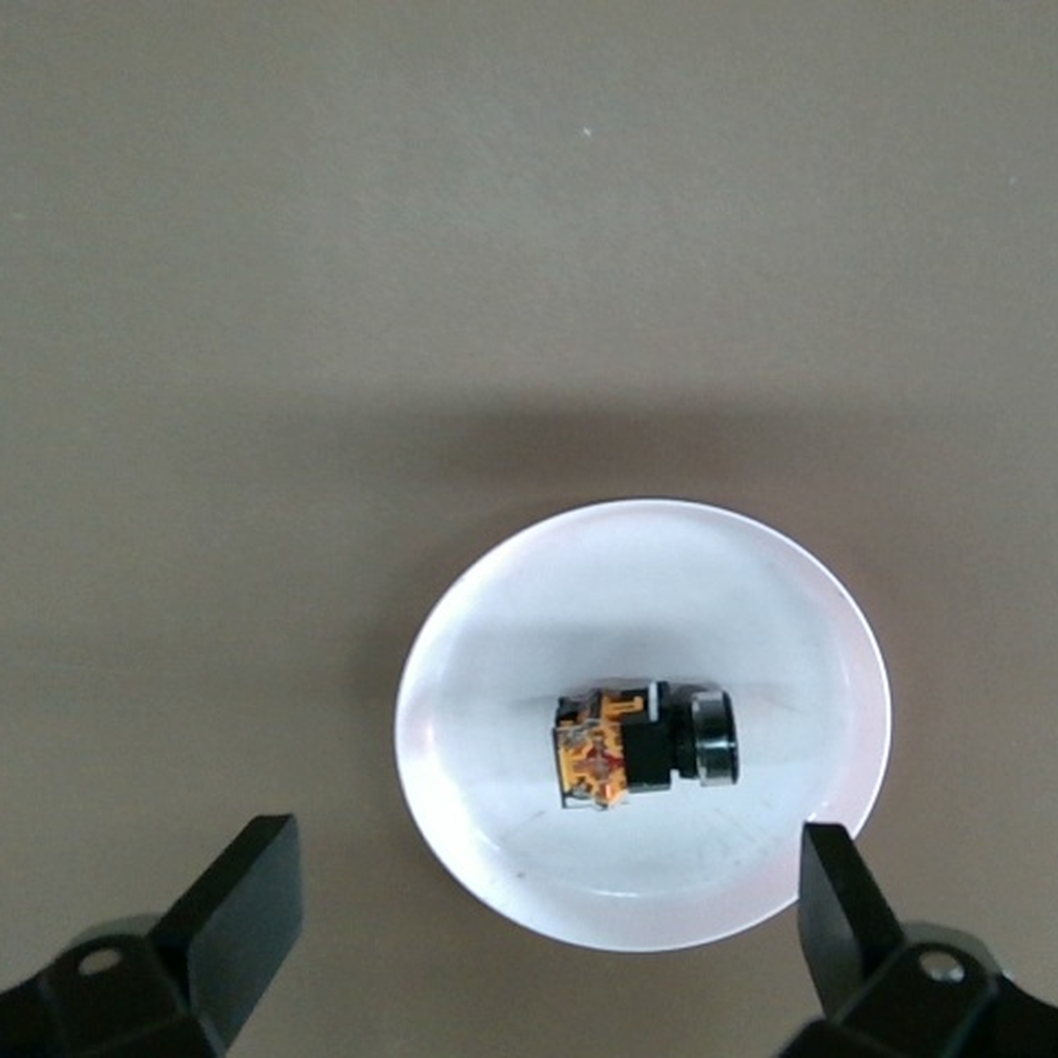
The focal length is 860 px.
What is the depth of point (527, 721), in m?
0.34
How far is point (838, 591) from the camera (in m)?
0.32
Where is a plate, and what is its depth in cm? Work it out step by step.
Location: (631, 589)
Edge pixels: (481, 898), (800, 548)
Apparent span = √((800 - 481)² + (898 - 548)²) = 474 px
Physical span ≈ 18.6 cm
Distance = focal length × physical span / apparent span = 860 × 18.6 / 474 = 33.7 cm
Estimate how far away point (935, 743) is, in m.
0.35
